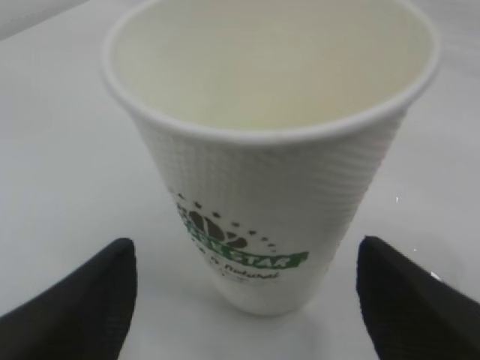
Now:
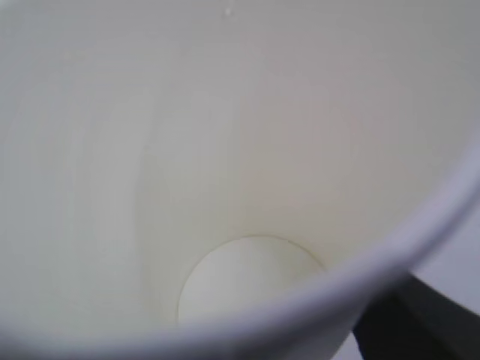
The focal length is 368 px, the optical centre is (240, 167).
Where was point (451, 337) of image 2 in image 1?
on the gripper
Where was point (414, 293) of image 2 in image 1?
on the gripper
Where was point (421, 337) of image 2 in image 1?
on the gripper
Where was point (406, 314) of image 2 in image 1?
on the gripper
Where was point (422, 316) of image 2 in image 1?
on the gripper
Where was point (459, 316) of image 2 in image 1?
on the gripper
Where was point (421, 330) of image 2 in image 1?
on the gripper
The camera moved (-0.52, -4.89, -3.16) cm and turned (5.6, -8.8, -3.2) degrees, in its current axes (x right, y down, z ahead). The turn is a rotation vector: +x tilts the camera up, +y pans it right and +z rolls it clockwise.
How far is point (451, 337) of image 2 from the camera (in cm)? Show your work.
Same point in image 1: it moves with the camera, so can't triangulate
Estimated depth ≈ 6.3 cm
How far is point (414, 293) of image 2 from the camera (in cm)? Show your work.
Same point in image 1: it moves with the camera, so can't triangulate
Estimated depth ≈ 7.9 cm
